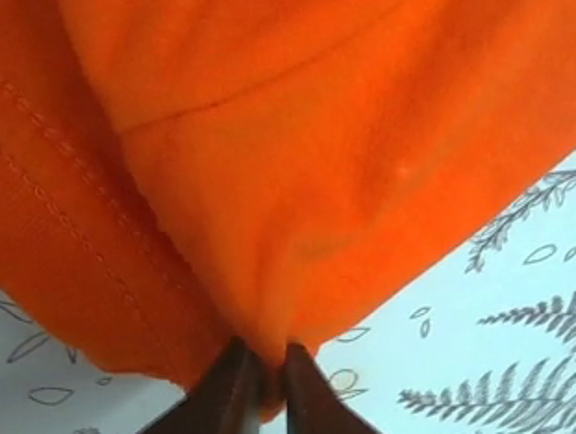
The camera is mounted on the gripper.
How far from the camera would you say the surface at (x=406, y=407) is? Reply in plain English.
Looking through the camera, the surface at (x=406, y=407) is about 19.2 cm away.
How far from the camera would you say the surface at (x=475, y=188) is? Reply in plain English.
Looking through the camera, the surface at (x=475, y=188) is about 14.9 cm away.
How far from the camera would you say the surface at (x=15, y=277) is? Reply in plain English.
Looking through the camera, the surface at (x=15, y=277) is about 13.4 cm away.
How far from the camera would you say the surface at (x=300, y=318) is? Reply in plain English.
Looking through the camera, the surface at (x=300, y=318) is about 14.5 cm away.
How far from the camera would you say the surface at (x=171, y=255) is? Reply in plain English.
Looking through the camera, the surface at (x=171, y=255) is about 13.7 cm away.
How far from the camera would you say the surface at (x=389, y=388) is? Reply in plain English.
Looking through the camera, the surface at (x=389, y=388) is about 18.7 cm away.
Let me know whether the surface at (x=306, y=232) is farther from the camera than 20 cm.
no
